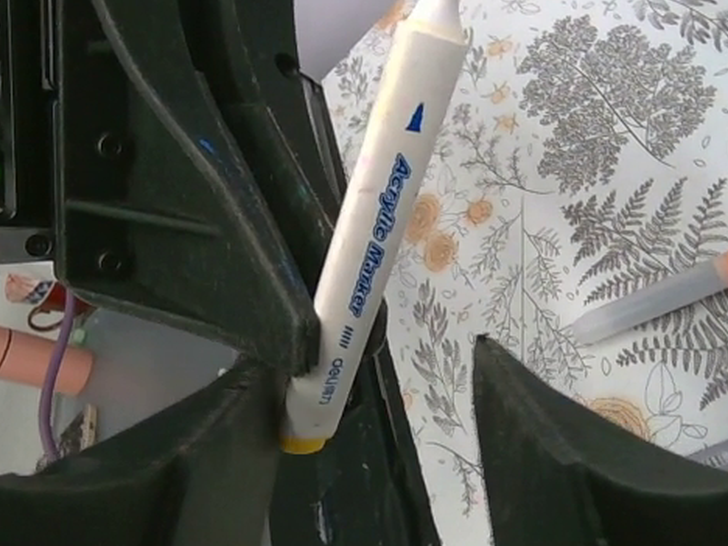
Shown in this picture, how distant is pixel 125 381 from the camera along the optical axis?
726 millimetres

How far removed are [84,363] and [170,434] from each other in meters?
0.817

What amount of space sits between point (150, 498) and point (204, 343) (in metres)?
0.577

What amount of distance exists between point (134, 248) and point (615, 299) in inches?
9.75

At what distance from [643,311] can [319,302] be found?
0.218m

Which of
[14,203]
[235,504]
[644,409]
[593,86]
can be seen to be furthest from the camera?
[593,86]

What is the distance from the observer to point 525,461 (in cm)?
8.9

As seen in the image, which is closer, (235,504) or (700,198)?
(235,504)

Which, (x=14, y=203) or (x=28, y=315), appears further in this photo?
(x=28, y=315)

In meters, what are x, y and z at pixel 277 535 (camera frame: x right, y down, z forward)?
(-0.061, 0.188, 0.436)

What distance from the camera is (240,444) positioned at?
0.327 ft

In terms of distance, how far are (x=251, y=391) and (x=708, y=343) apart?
0.243m

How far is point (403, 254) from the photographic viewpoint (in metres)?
0.448

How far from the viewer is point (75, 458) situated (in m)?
0.080

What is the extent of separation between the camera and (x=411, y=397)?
39.3 cm

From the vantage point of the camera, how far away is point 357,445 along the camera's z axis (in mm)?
415

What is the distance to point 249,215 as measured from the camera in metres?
0.124

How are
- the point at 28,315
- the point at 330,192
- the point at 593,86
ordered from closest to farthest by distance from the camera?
the point at 330,192 < the point at 593,86 < the point at 28,315

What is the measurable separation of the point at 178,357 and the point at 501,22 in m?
0.454

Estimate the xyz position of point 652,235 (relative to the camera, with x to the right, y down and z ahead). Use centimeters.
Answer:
(15.0, -1.9, 31.2)

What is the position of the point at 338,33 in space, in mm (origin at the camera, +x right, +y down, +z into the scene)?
(-27, -254, 648)

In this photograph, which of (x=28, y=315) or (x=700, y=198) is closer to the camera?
(x=700, y=198)

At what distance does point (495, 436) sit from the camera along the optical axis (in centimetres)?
11.3
